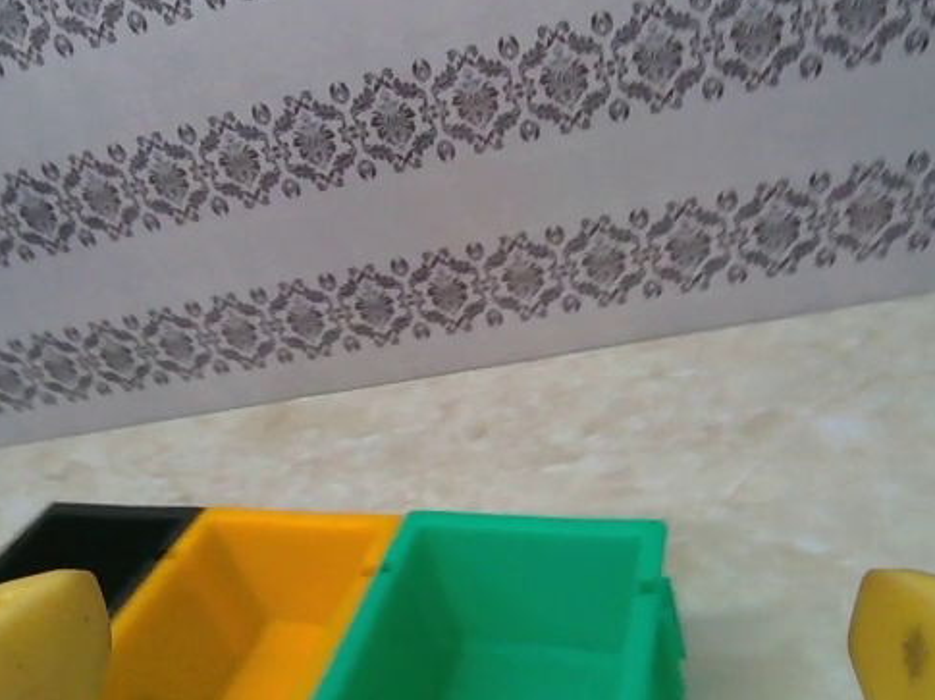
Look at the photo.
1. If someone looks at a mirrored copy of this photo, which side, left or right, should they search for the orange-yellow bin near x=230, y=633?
Right
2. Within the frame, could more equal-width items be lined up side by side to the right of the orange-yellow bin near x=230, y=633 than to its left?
Yes
